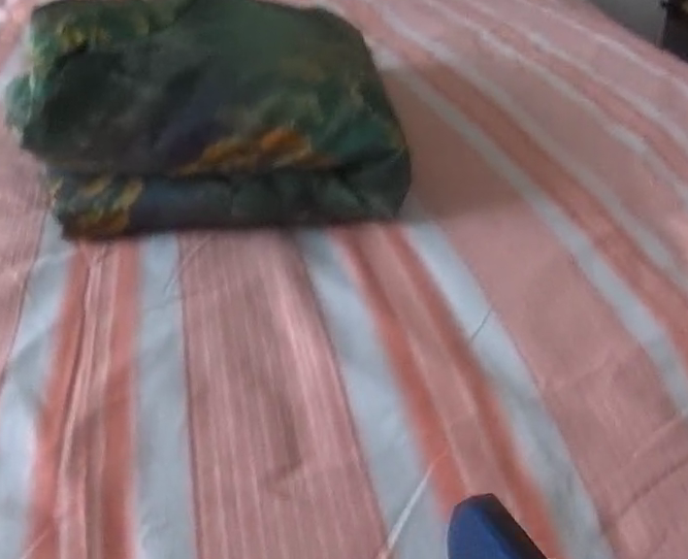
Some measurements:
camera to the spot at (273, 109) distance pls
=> 17 inches
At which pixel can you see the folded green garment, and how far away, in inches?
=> (211, 114), 17 inches
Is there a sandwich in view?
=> no
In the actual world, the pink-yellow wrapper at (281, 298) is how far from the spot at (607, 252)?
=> no pink-yellow wrapper in view
